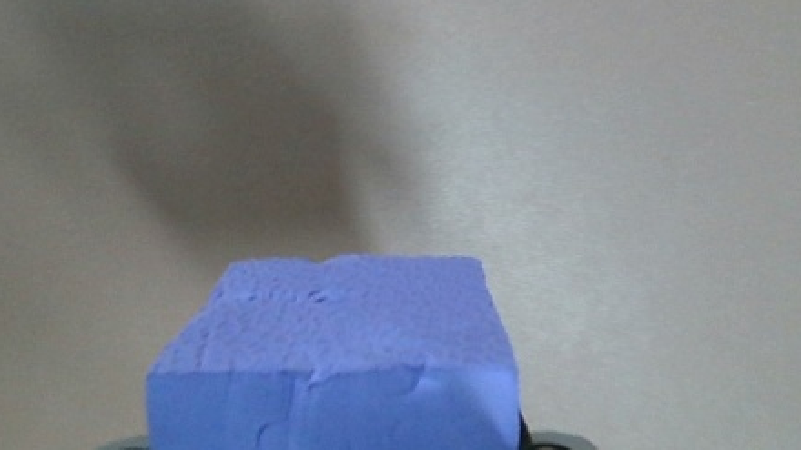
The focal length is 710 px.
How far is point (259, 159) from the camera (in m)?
0.262
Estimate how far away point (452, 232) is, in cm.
26.9
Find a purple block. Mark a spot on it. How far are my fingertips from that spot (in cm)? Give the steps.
Where the fingertips would meet: pixel (354, 390), depth ≈ 16.4 cm
Purple block: pixel (334, 405), depth ≈ 10.7 cm
Forward = object depth - fingertip depth = 10.7 - 16.4 = -5.7 cm
Right of the fingertips ≈ 0.1 cm
Down from the fingertips ≈ -1.8 cm
Straight-line distance = sqrt(forward^2 + right^2 + down^2) = sqrt((-5.7)^2 + 0.1^2 + (-1.8)^2) = 6.0 cm
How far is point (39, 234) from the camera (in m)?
0.260
